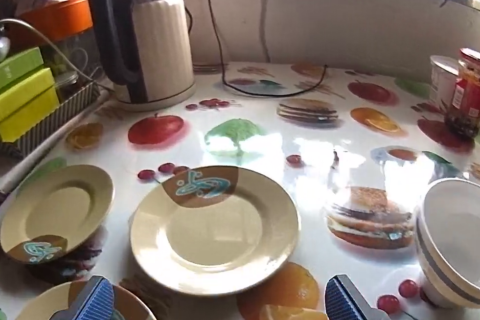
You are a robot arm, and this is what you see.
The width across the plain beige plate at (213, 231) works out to 5.8 inches.
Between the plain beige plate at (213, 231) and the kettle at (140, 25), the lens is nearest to the plain beige plate.
